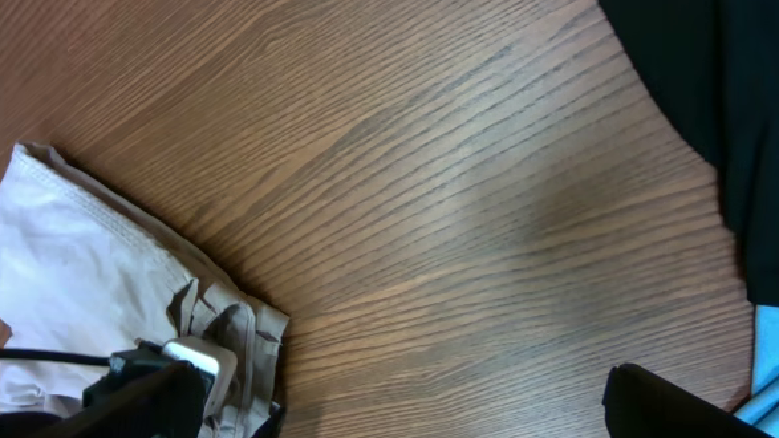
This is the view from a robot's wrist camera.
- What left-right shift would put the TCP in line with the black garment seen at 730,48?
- Around 6.7 inches to the right.
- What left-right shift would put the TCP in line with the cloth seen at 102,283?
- Around 9.4 inches to the left.
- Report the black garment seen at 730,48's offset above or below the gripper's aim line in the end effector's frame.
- Moving 2.5 inches up aligns it.
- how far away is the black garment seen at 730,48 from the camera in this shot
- That's 8.8 inches.
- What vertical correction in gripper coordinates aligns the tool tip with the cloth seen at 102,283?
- Shift 4.3 inches down.
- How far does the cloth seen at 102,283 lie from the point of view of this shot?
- Roughly 13.2 inches.
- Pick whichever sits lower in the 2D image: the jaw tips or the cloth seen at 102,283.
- In the 2D image, the jaw tips appear lower than the cloth seen at 102,283.
